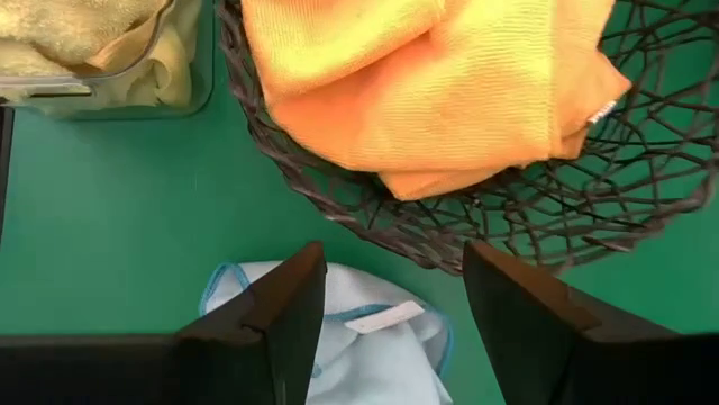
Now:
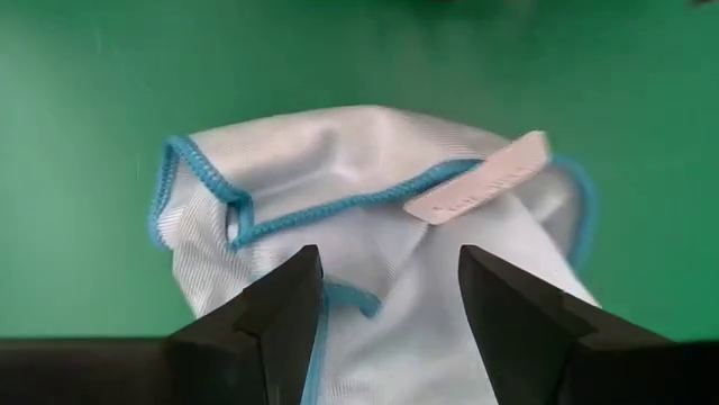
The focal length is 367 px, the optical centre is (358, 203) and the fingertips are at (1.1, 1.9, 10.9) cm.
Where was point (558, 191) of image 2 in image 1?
[436, 325]
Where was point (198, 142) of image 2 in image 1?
[242, 266]
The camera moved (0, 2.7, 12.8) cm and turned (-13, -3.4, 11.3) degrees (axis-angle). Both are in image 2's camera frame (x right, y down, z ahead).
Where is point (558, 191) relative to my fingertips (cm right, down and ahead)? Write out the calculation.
Match in image 1: (436, 325)
Lens distortion: small
Corrected for the turn = (436, 325) rotated by (13, 3.4, -11.3) degrees = (469, 220)
Shift in x = 469 - 558 = -89 px
Pixels from centre = 469 - 358 = 111 px
Depth = (focal length · move right - pixels from centre · move ahead) / shift = (367 · 0 - 111 · 12.8) / (-89) = (0 - 1420.8) / (-89) = -1420.8 / (-89) = 16.0 cm
Right of the camera = (x - centre x) · depth / focal length = (558 - 358) · 16.0 / 367 = 8.7 cm
Down from the camera = (y - centre y) · depth / focal length = (191 - 203) · 16.0 / 367 = -0.5 cm
Offset = (right, down, depth) - fingertips = (8.7, -0.5, 16.0) - (1.1, 1.9, 10.9) = (7.6, -2.4, 5.1) cm
Would closing now pinch that exact spot? no
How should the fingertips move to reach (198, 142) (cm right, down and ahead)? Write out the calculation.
Match in image 1: (242, 266)
Lens distortion: small
Corrected for the turn = (242, 266) rotated by (13, 3.4, -11.3) degrees = (273, 201)
Shift in x = 273 - 198 = 75 px
Pixels from centre = 273 - 358 = -85 px
Depth = (focal length · move right - pixels from centre · move ahead) / shift = (367 · 0 - (-85) · 12.8) / 75 = (0 - (-1088)) / 75 = 1088 / 75 = 14.5 cm
Right of the camera = (x - centre x) · depth / focal length = (198 - 358) · 14.5 / 367 = -6.3 cm
Down from the camera = (y - centre y) · depth / focal length = (142 - 203) · 14.5 / 367 = -2.4 cm
Offset = (right, down, depth) - fingertips = (-6.3, -2.4, 14.5) - (1.1, 1.9, 10.9) = (-7.4, -4.3, 3.6) cm
Would closing now pinch that exact spot? no
